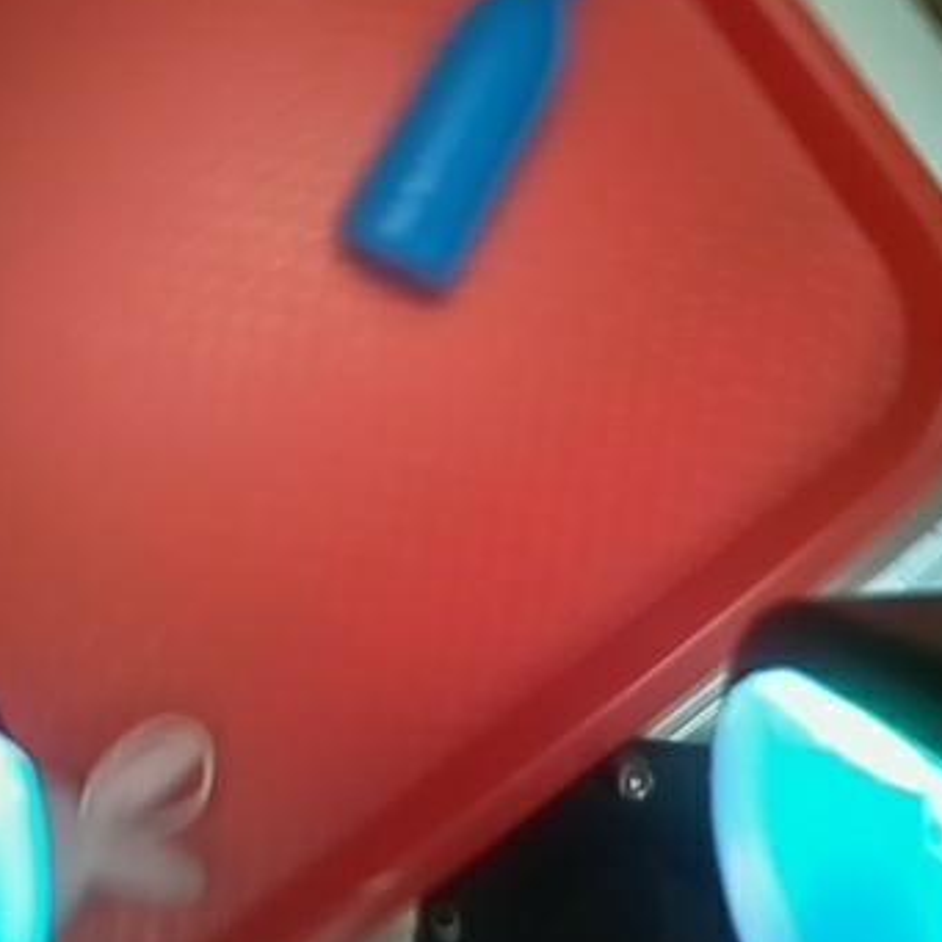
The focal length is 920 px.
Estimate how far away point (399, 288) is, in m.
0.249
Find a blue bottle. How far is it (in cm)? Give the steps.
Pixel: (473, 106)
Opposite edges: (437, 52), (545, 112)
Size in pixels = √((545 − 437)² + (112 − 52)²) = 124 px
Real size ≈ 3.2 cm
Depth = focal length × real size ÷ size in pixels = 920 × 3.2 ÷ 124 = 23.7 cm
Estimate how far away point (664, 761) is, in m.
0.221
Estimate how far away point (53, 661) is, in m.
0.238
